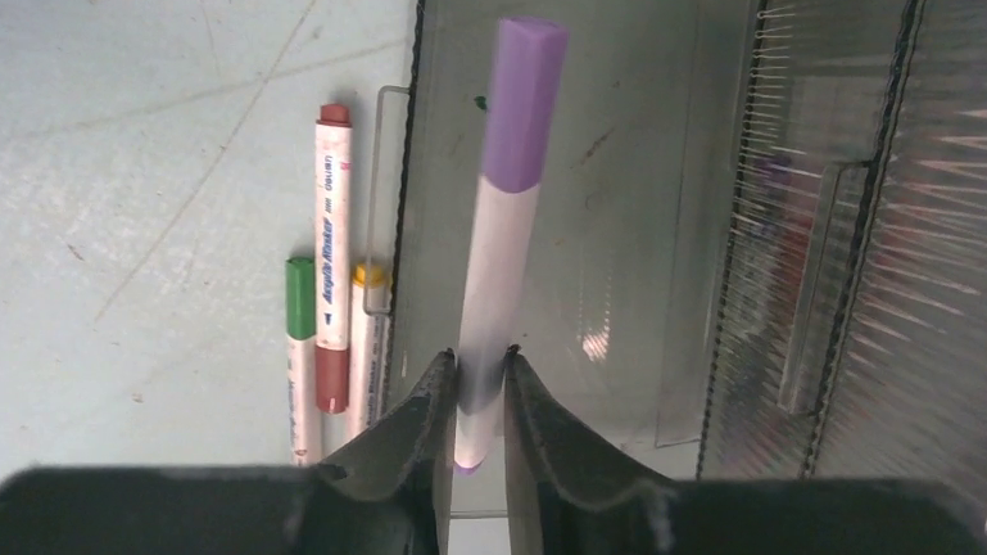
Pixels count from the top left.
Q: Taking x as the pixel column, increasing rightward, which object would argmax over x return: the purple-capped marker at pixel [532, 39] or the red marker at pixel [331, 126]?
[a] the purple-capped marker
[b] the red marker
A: a
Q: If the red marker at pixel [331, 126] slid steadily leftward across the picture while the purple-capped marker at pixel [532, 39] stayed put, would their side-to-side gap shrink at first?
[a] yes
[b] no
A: b
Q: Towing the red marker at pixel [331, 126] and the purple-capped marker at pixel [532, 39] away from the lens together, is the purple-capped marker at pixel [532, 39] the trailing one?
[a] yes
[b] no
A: a
